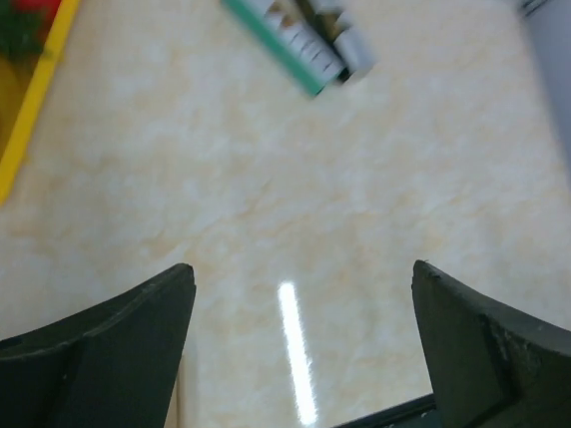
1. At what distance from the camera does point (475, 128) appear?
68.5 cm
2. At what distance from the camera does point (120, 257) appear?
42.6 cm
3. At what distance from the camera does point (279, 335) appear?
46.6 cm
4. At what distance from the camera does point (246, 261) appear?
47.5 cm
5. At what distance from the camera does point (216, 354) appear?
43.6 cm
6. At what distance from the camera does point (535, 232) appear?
67.5 cm
